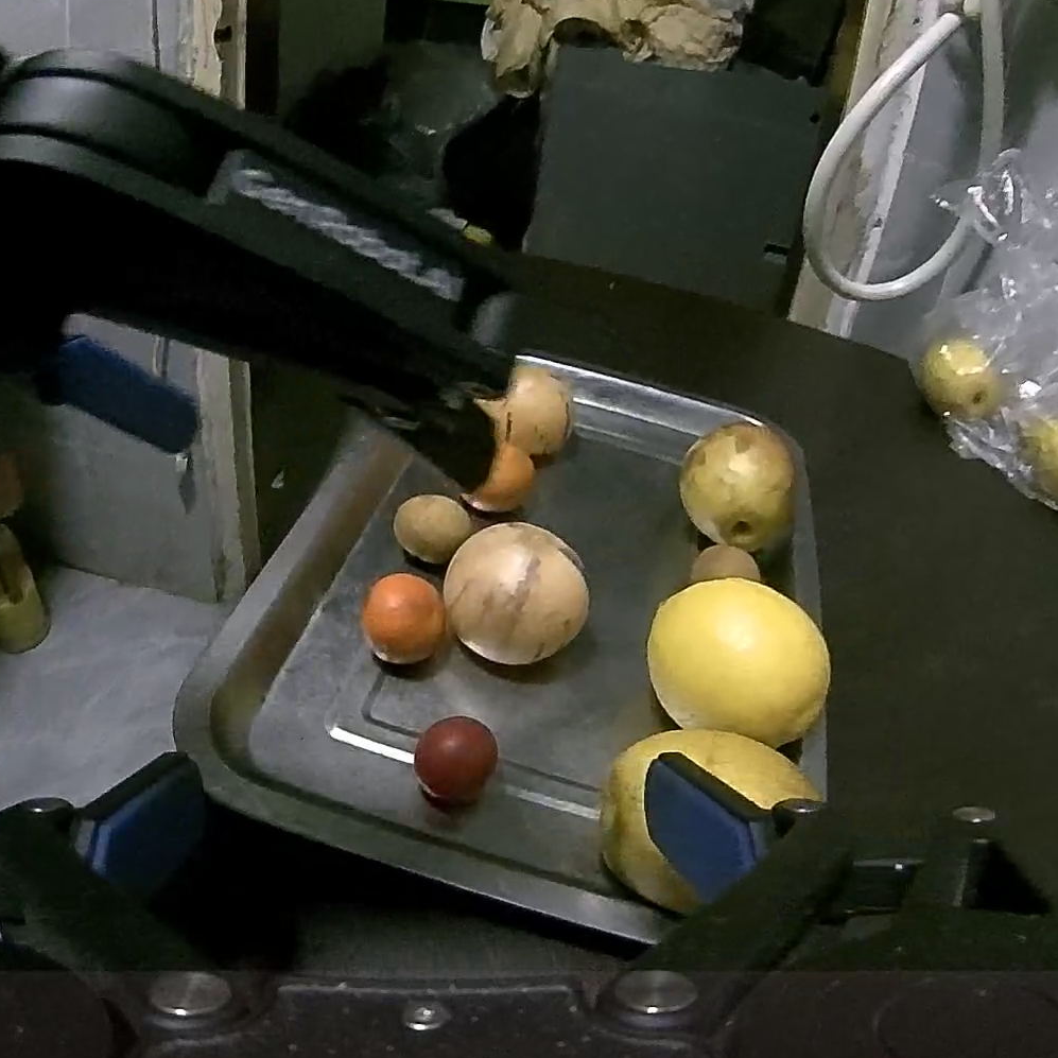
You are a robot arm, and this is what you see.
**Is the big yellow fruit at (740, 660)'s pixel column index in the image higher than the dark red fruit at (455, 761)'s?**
yes

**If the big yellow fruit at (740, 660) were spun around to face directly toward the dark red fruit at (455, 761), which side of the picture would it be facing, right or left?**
left

